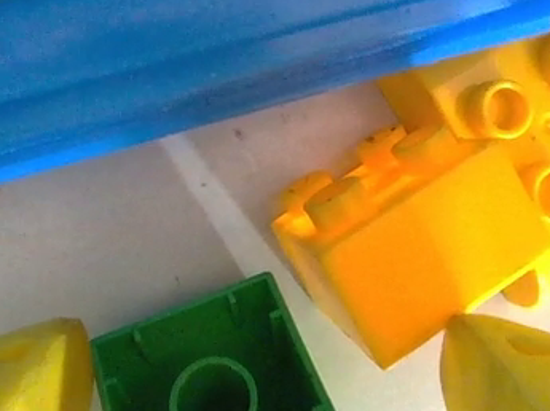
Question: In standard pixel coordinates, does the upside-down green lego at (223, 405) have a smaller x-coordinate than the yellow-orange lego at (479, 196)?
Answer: Yes

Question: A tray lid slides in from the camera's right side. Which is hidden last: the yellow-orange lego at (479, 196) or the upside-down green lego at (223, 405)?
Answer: The upside-down green lego

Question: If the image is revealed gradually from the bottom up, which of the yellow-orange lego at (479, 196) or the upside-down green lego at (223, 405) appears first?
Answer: The upside-down green lego

